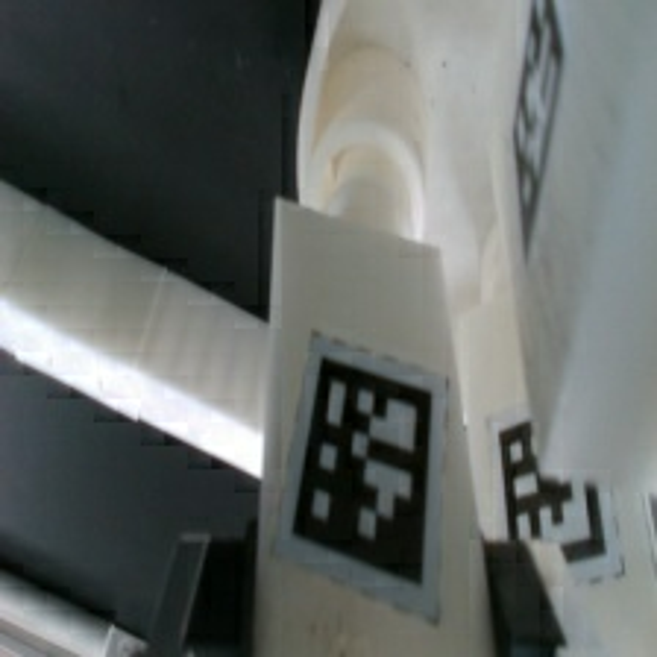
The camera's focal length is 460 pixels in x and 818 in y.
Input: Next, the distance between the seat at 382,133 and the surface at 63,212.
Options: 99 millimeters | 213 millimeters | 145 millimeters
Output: 145 millimeters
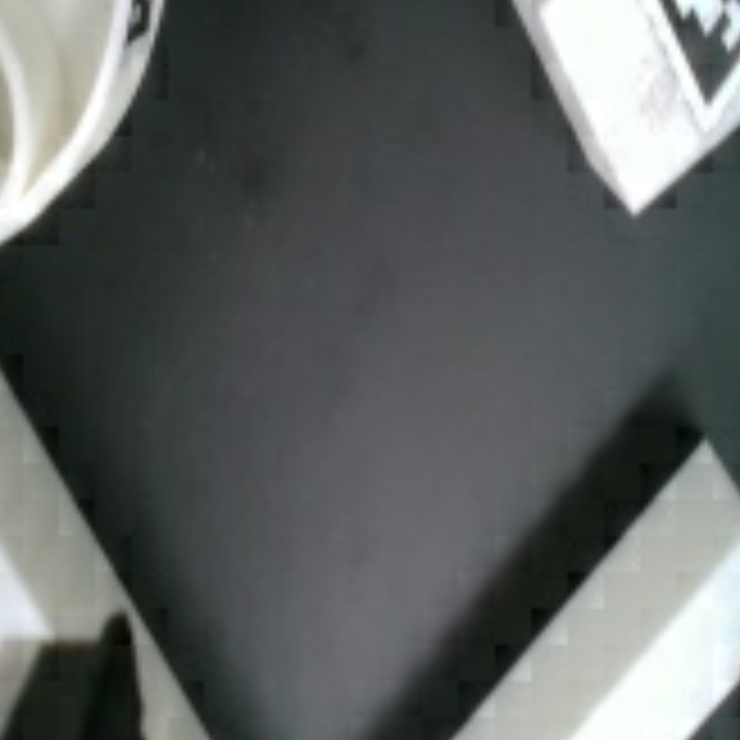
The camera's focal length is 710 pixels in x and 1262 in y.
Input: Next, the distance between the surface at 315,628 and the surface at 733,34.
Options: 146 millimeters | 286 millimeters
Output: 146 millimeters
